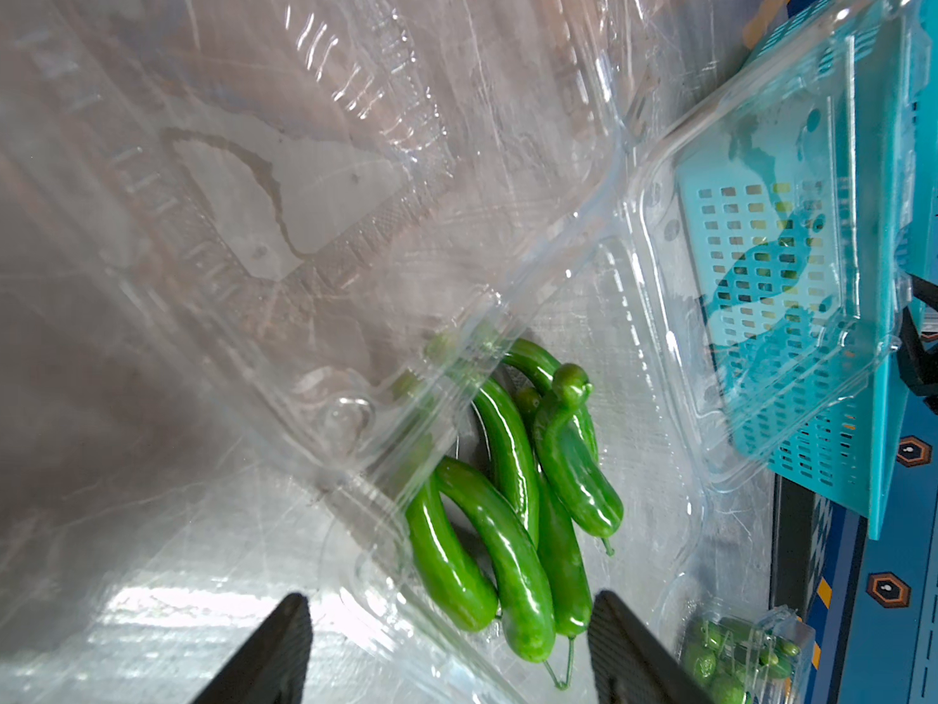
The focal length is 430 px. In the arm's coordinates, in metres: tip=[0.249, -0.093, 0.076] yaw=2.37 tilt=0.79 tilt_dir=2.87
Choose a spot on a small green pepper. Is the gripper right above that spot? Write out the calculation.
Small green pepper: pixel (528, 619)
Spot straight below the gripper: (330, 518)
Error right in the picture ≈ 0.053 m
Error up in the picture ≈ -0.038 m
Picture right, in the arm's axes = (cos(yaw), sin(yaw)) = (cos(2.37), sin(2.37)) = (-0.717, 0.697)
Picture up, in the arm's axes = (-sin(yaw), cos(yaw)) = (-0.697, -0.717)
Move = error right · picture right + error up · picture up = 0.053 · (-0.717, 0.697) + (-0.038) · (-0.697, -0.717) = (-0.012, 0.064) m
Target = tip + move = (0.249, -0.093) + (-0.012, 0.064) = (0.237, -0.029) m
Distance to move = √((-0.012)² + 0.064²) = 0.065 m
Lined up (within 0.02 m)? 0.065 ≥ 0.02, so no
